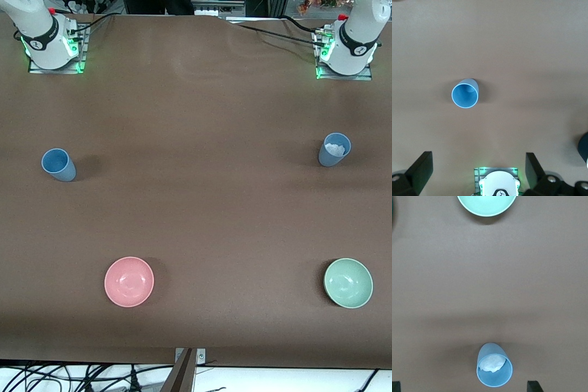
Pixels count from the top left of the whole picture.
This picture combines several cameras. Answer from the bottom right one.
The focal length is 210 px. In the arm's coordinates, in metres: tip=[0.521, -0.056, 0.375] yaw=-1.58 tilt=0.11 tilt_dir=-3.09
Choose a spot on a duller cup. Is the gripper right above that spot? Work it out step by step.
Duller cup: at (494, 364)
Where the gripper would land: (473, 299)
Offset right in the picture: about 0.051 m
Offset up in the picture: about -0.157 m
Picture right, in the arm's axes = (cos(yaw), sin(yaw)) = (cos(-1.58), sin(-1.58)) = (-0.009, -1.000)
Picture up, in the arm's axes = (-sin(yaw), cos(yaw)) = (1.000, -0.009)
Move = offset right * picture right + offset up * picture up = 0.051 * (-0.009, -1.000) + (-0.157) * (1.000, -0.009) = (-0.157, -0.050) m
Target = tip + move = (0.521, -0.056) + (-0.157, -0.050) = (0.364, -0.106) m
Distance to move = sqrt((-0.157)^2 + (-0.050)^2) = 0.165 m
Lined up (within 0.02 m)? 0.165 >= 0.02, so no
